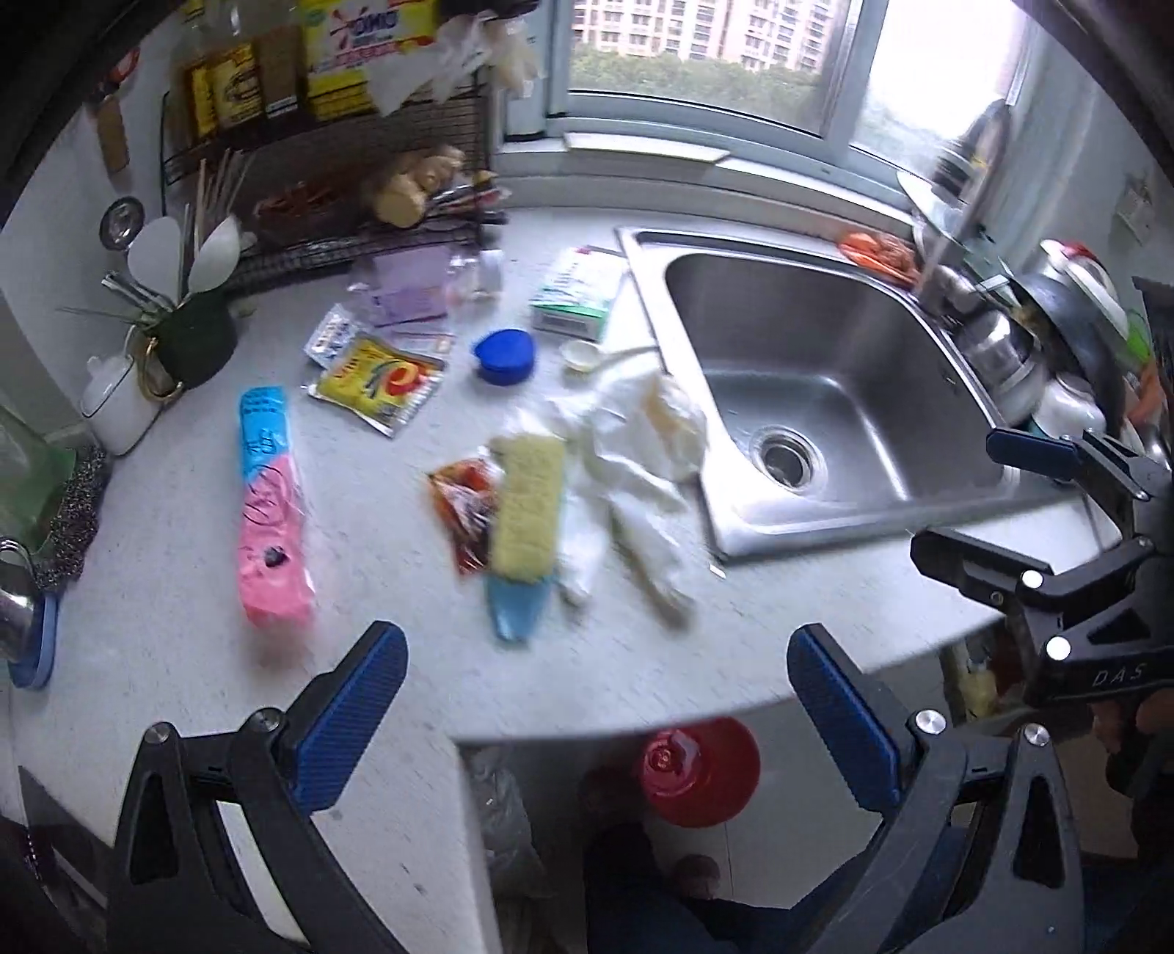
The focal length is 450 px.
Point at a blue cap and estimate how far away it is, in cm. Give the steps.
Location: (505, 356)
Edges: (477, 364), (536, 351)
Size in pixels = √((536 − 477)² + (364 − 351)²) = 60 px
Actual size ≈ 4.4 cm
Depth = focal length × actual size ÷ size in pixels = 450 × 4.4 ÷ 60 = 33.0 cm
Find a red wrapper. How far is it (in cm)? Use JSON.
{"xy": [459, 506], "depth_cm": 25.9}
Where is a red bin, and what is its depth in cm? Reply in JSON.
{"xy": [698, 771], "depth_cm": 79.3}
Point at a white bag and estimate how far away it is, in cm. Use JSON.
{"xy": [507, 830], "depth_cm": 61.7}
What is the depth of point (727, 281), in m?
0.486
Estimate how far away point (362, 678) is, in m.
0.082
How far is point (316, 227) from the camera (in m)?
0.341
